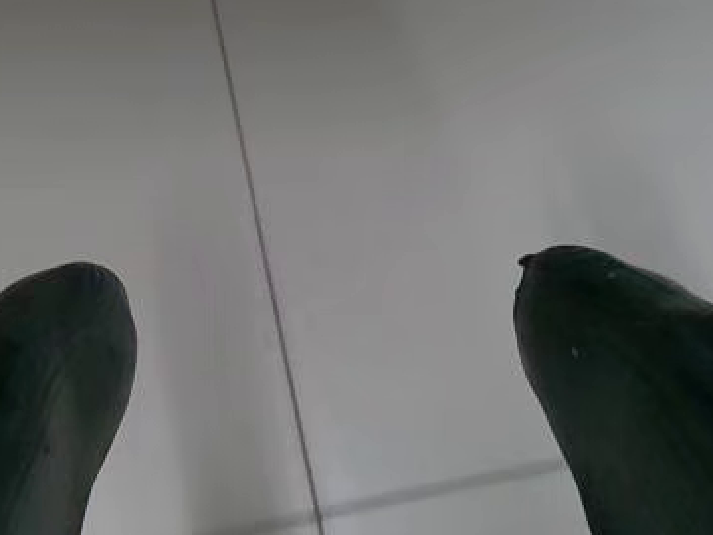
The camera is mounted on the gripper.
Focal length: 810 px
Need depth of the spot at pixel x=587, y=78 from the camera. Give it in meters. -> 0.838 m.
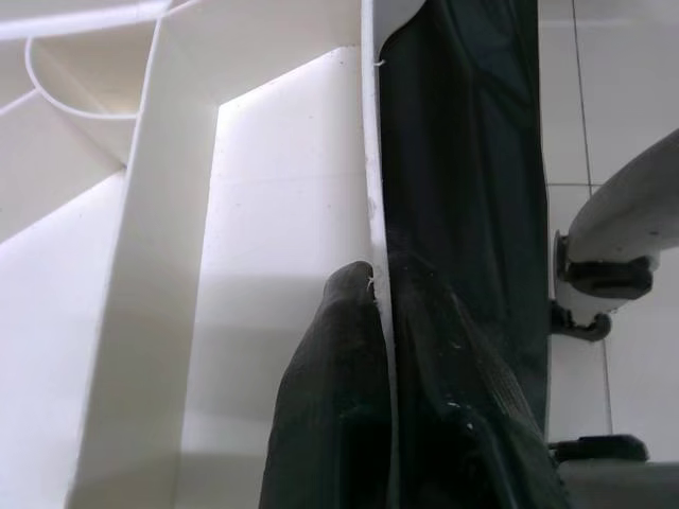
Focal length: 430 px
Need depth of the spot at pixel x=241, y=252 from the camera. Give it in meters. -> 0.148 m.
